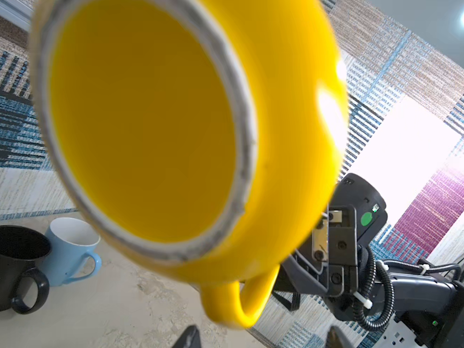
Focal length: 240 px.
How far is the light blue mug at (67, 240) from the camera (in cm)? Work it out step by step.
True size ≈ 12.0 cm
Edge pixels: (66, 217), (70, 282)
Size in pixels = √((70 − 66)² + (282 − 217)²) = 65 px
Distance = focal length × true size / size in pixels = 240 × 12.0 / 65 = 44.3 cm
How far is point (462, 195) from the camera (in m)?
0.677
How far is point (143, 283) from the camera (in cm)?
61.4
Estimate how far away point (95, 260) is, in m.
0.447
